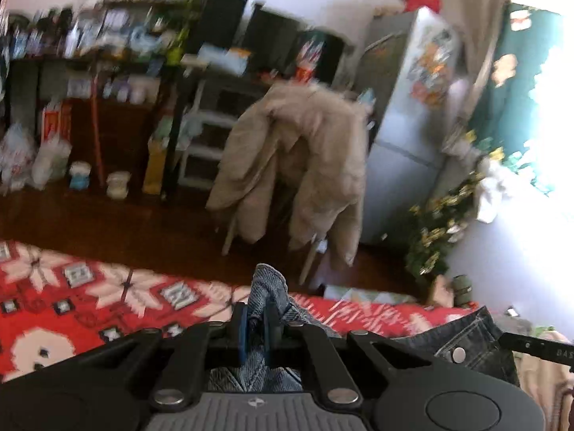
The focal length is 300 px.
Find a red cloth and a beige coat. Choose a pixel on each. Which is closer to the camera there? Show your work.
Red cloth: at (33, 307), depth ≈ 24.9 cm
Beige coat: at (306, 135), depth ≈ 91.5 cm
Compare the depths: 24.9 < 91.5
Closer to the camera: red cloth
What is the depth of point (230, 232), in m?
1.25
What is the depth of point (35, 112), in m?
1.51
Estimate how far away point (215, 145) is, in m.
1.69
